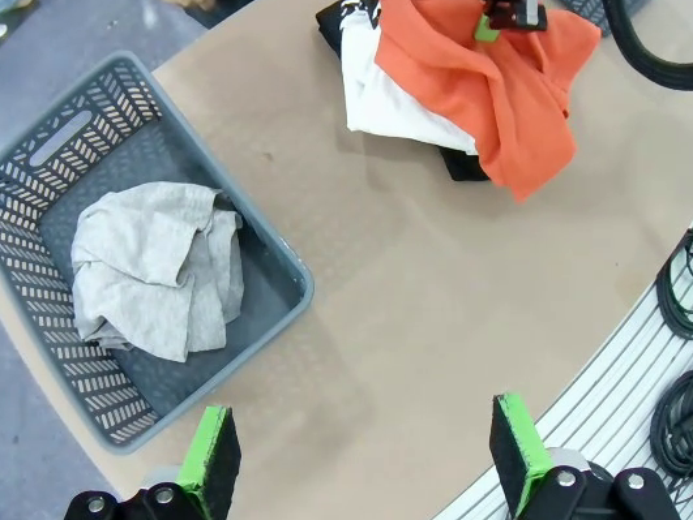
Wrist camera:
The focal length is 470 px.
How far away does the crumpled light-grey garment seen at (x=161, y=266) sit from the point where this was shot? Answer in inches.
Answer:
15.6 inches
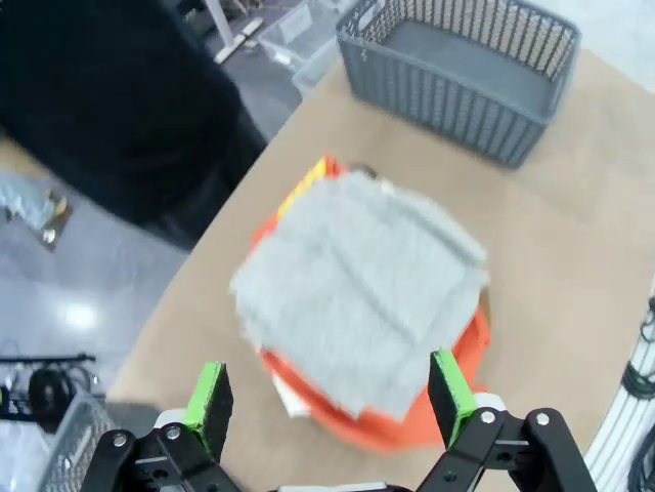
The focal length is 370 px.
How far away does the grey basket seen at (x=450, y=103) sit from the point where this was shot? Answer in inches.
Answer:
16.2 inches
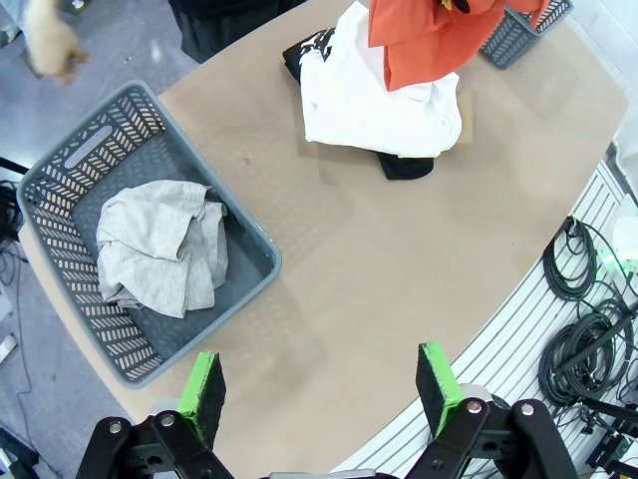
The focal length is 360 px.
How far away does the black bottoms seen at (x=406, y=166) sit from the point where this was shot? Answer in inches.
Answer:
19.4 inches
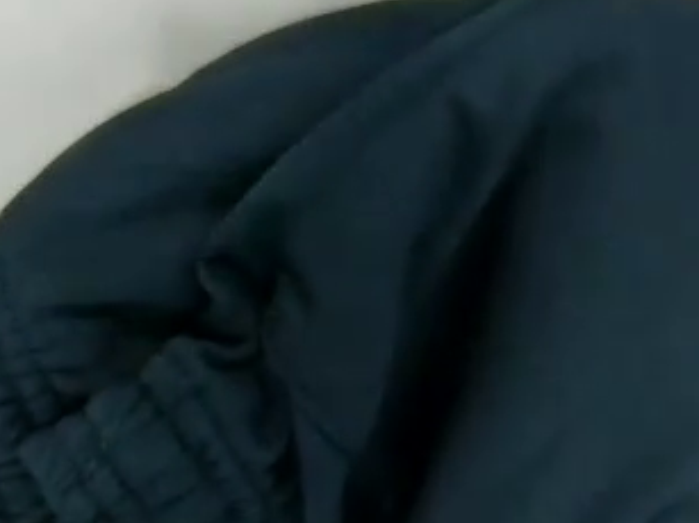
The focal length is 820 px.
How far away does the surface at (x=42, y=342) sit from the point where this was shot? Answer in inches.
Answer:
6.0 inches
